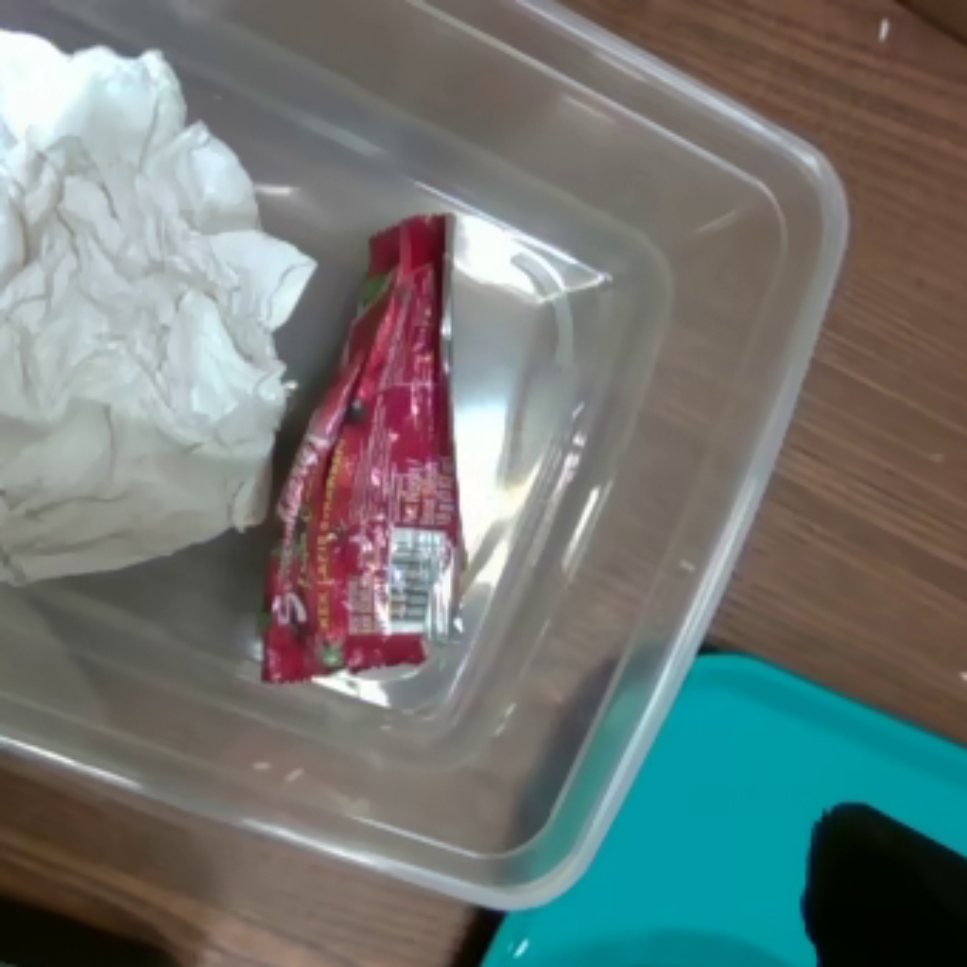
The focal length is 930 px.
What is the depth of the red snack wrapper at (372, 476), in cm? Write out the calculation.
True span ≈ 12.8 cm
Edges: (359, 671), (390, 229)
Span in pixels = √((390 − 359)² + (671 − 229)²) = 443 px
Distance = focal length × true span ÷ span in pixels = 930 × 12.8 ÷ 443 = 26.9 cm
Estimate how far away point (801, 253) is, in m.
0.20
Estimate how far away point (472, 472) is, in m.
0.31
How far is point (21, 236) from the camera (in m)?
0.25
